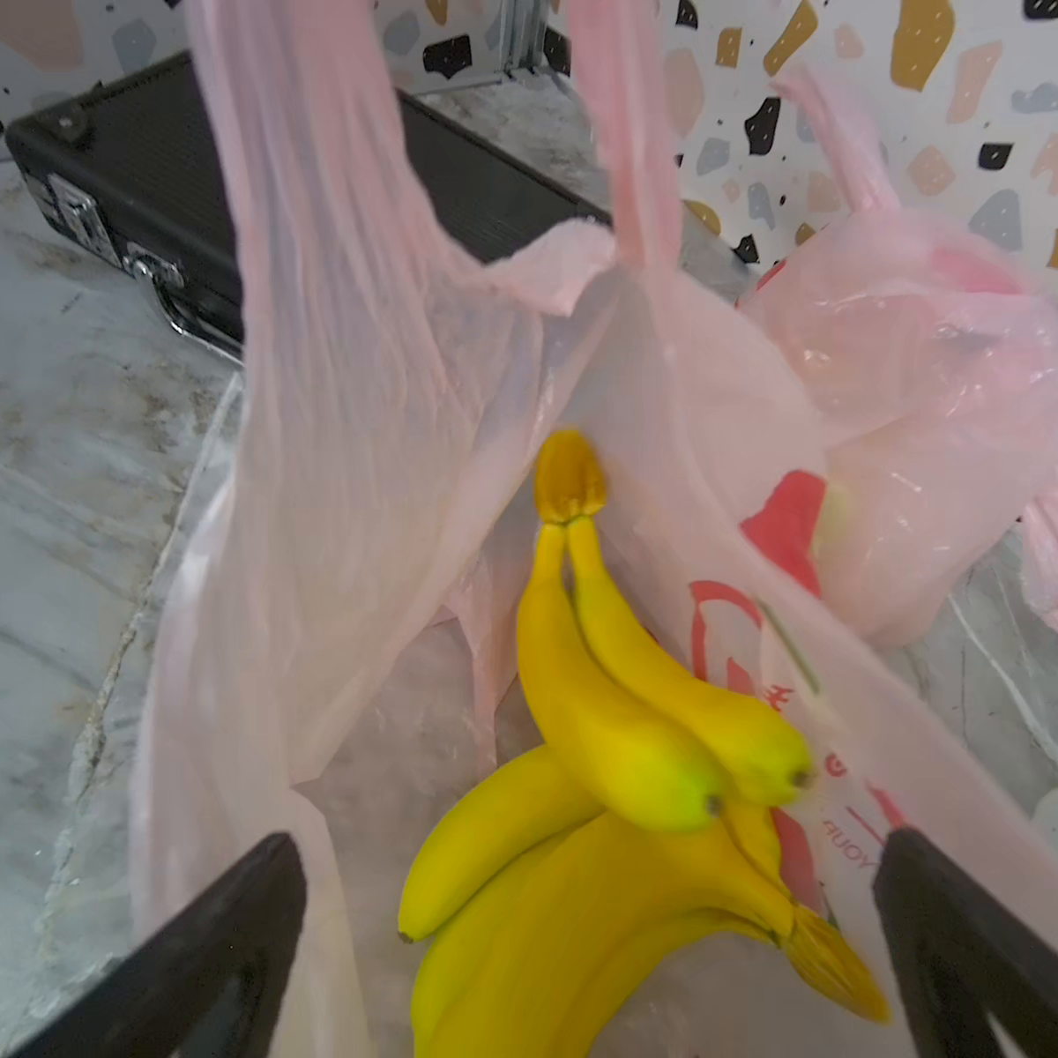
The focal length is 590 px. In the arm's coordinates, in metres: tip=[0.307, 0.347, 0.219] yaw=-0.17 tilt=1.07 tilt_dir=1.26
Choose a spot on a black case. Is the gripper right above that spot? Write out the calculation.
Black case: pixel (115, 156)
Where the gripper would land: (498, 907)
Error right in the image ≈ -0.241 m
Error up in the image ≈ 0.322 m
Image right, in the arm's axes = (cos(yaw), sin(yaw)) = (cos(-0.17), sin(-0.17)) = (0.986, -0.169)
Image up, in the arm's axes = (-sin(yaw), cos(yaw)) = (0.169, 0.986)
Move = error right × image right + error up × image up = -0.241 × (0.986, -0.169) + 0.322 × (0.169, 0.986) = (-0.183, 0.358) m
Target = tip + move = (0.307, 0.347) + (-0.183, 0.358) = (0.124, 0.705) m
Length of the move = √((-0.183)² + 0.358²) = 0.402 m
Lined up (within 0.02 m)? 0.402 ≥ 0.02, so no
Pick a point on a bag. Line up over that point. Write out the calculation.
Bag: pixel (915, 332)
Where the gripper would land: (498, 907)
Error right in the image ≈ 0.156 m
Error up in the image ≈ 0.205 m
Image right, in the arm's axes = (cos(yaw), sin(yaw)) = (cos(-0.17), sin(-0.17)) = (0.986, -0.169)
Image up, in the arm's axes = (-sin(yaw), cos(yaw)) = (0.169, 0.986)
Move = error right × image right + error up × image up = 0.156 × (0.986, -0.169) + 0.205 × (0.169, 0.986) = (0.188, 0.176) m
Target = tip + move = (0.307, 0.347) + (0.188, 0.176) = (0.495, 0.523) m
Length of the move = √(0.188² + 0.176²) = 0.258 m
Lined up before moving (within 0.02 m)? 0.258 ≥ 0.02, so no
